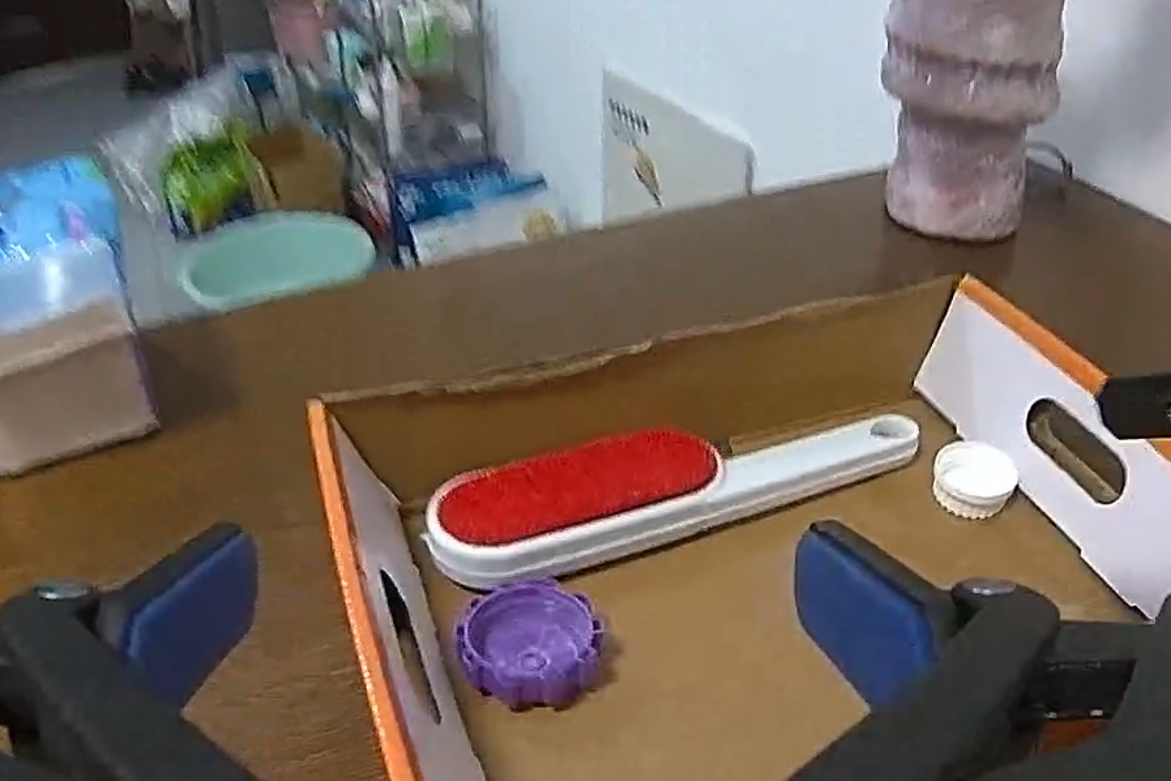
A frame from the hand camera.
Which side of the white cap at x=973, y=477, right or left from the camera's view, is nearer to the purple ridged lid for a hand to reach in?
left
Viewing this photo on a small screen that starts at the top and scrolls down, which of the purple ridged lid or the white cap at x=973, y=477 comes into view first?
the white cap
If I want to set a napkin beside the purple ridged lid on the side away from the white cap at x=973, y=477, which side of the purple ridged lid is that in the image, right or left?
left
